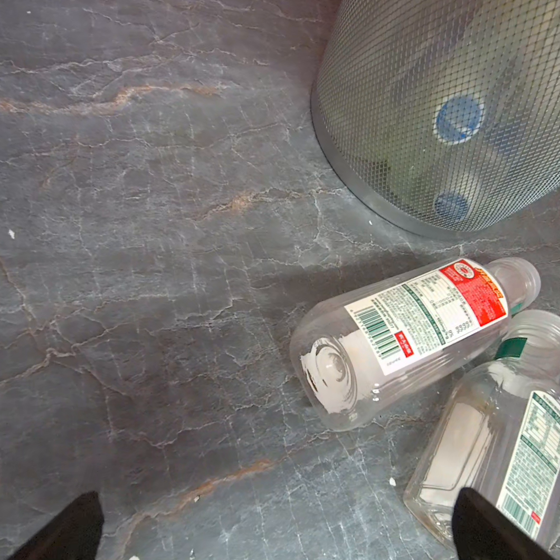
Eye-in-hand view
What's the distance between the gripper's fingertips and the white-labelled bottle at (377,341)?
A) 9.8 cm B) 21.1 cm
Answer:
A)
